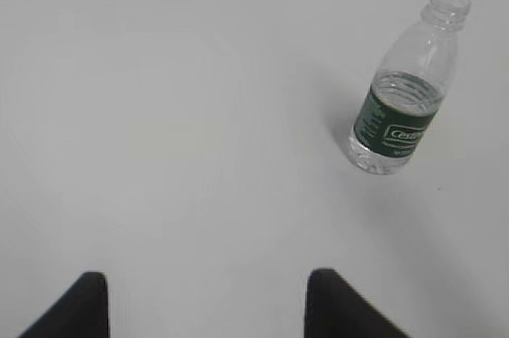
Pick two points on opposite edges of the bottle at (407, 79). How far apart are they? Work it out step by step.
True span ≈ 5.4 cm
Edges: (381, 65), (443, 98)
Apparent span = √((443 - 381)² + (98 - 65)²) = 70 px
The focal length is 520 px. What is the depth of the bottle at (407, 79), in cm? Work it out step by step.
Depth = focal length × true span / apparent span = 520 × 5.4 / 70 = 40.1 cm
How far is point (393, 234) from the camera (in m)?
0.432
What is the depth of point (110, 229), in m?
0.416
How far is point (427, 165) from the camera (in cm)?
49.1
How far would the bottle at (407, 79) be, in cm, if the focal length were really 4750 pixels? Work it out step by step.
Depth = focal length × true span / apparent span = 4750 × 5.4 / 70 = 366.4 cm
